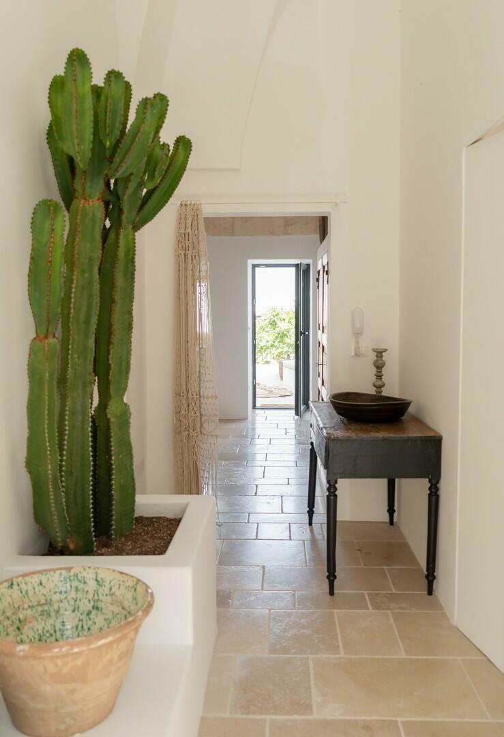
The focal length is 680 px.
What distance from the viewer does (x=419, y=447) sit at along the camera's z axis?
3.19 meters

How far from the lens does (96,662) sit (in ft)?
4.96

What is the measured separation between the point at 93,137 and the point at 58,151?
0.53ft

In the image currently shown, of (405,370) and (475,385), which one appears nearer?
(475,385)

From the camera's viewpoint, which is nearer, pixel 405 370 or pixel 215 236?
pixel 405 370

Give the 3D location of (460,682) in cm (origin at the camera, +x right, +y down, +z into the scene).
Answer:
(77, 116, 248)

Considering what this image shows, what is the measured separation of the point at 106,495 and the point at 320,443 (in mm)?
1354

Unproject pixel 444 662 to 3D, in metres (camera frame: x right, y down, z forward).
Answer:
(0.75, 1.14, 2.63)

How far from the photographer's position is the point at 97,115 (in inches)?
88.9

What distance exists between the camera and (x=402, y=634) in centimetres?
286

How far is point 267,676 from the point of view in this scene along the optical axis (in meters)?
2.55

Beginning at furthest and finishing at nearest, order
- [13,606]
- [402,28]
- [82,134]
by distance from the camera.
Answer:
1. [402,28]
2. [82,134]
3. [13,606]

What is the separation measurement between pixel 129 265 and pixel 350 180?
2283 millimetres

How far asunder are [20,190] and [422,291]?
2.17 m

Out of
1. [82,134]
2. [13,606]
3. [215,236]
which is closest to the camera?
[13,606]

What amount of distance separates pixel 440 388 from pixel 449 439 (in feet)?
0.87

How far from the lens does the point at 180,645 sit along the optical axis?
6.82ft

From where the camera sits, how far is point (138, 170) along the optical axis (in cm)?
234

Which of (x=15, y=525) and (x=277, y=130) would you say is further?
(x=277, y=130)

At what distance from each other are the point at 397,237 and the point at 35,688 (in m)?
3.46

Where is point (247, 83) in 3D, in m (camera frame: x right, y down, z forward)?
(-0.02, -1.72, 4.08)

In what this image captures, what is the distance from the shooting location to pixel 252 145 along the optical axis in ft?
14.1

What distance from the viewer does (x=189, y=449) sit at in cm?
449
